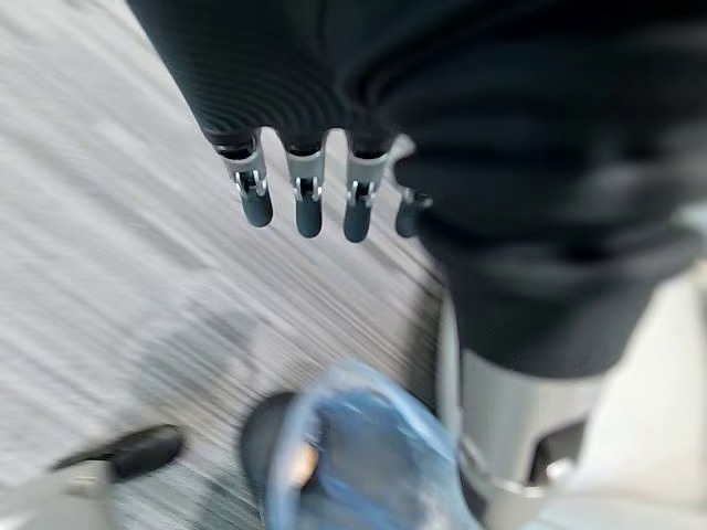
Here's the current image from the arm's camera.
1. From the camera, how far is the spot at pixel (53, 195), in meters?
0.52 m
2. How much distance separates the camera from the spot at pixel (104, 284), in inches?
21 in
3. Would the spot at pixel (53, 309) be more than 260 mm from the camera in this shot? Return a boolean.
True
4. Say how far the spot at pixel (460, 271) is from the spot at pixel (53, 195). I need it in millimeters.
669 mm
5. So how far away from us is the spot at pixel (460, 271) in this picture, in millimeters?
65 mm
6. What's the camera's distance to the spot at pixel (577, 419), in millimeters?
67 mm
